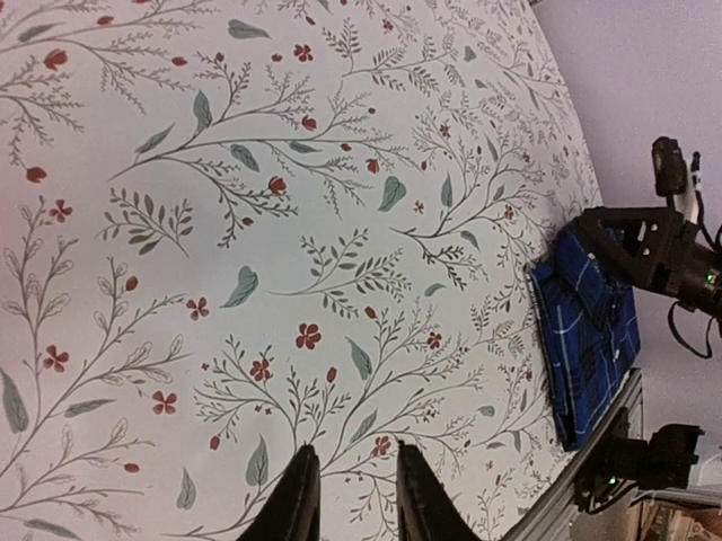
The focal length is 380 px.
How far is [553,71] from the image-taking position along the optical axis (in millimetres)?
506

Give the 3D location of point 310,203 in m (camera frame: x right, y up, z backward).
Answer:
(-0.029, 0.039, -0.241)

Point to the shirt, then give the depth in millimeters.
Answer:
(587, 338), 366 millimeters

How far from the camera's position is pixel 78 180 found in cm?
16.4

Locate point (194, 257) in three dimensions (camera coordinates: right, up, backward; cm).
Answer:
(-8.8, 0.4, -19.6)

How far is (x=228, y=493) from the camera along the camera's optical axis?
0.185 meters

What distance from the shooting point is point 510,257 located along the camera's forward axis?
0.351 m

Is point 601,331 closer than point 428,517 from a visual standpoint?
No

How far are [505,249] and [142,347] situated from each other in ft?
1.025

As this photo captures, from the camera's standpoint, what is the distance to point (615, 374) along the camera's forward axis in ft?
1.333

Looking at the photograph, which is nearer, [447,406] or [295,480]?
[295,480]

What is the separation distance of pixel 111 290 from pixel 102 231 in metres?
0.031

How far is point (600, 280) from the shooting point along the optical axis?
38.3cm

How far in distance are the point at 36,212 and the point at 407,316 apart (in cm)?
24.4

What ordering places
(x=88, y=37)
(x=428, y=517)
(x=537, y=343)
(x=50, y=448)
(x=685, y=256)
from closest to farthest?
1. (x=428, y=517)
2. (x=50, y=448)
3. (x=88, y=37)
4. (x=685, y=256)
5. (x=537, y=343)

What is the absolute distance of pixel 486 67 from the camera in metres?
0.386

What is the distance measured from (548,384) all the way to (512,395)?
0.240ft

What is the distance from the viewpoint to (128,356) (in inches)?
6.68
